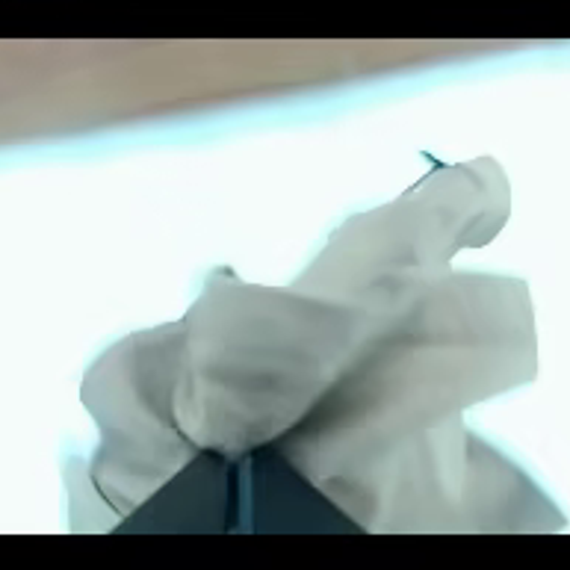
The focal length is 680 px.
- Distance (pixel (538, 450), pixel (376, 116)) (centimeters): 24.5
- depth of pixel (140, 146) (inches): 20.0
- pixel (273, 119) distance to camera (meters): 0.503
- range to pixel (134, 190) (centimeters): 49.5
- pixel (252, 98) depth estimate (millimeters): 510
